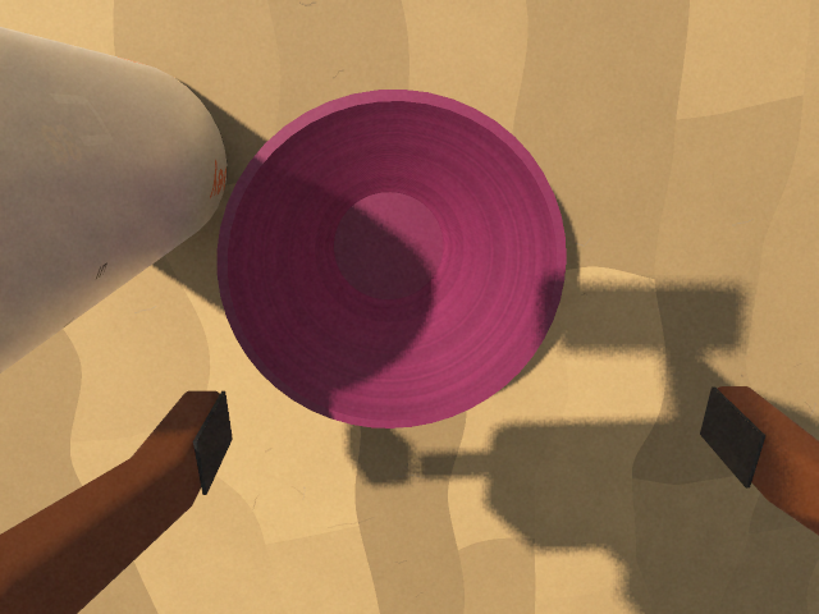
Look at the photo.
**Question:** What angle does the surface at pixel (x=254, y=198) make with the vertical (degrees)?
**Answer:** 33

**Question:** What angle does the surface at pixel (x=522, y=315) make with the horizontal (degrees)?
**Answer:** 55

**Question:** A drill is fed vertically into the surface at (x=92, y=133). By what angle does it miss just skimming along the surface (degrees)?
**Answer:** 0

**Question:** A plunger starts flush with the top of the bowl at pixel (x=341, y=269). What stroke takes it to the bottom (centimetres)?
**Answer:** 3.4

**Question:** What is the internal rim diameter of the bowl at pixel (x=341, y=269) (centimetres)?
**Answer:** 8.7

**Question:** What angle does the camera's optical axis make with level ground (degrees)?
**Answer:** 70

